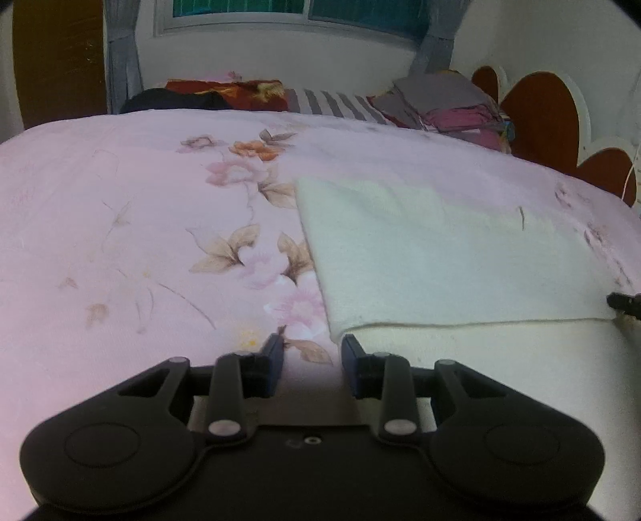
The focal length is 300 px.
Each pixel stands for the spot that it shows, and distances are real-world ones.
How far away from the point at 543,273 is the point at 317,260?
0.728 feet

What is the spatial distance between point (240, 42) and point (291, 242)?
168.3 centimetres

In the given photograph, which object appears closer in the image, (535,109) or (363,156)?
(363,156)

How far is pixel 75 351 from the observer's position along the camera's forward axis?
119mm

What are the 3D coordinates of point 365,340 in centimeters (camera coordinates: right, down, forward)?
(2.7, 3.6, 15.5)

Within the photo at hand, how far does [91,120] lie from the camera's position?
0.327 meters

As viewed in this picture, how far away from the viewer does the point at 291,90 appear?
1.450 metres

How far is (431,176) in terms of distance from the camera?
31.1 cm

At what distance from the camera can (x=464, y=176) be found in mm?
334

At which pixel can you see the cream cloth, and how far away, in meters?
(441,257), 0.213 meters

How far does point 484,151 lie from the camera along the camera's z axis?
430 millimetres

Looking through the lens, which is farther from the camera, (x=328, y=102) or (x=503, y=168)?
(x=328, y=102)

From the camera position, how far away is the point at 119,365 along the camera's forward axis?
12.2 cm

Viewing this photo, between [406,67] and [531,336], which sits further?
[406,67]

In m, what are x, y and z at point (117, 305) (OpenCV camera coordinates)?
(-0.114, 0.018, 0.144)

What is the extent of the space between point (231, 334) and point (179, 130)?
285 millimetres

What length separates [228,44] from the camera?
48.69 inches

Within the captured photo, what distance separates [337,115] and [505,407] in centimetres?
137.4

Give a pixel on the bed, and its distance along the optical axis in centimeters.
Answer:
(120, 200), 20.5 centimeters
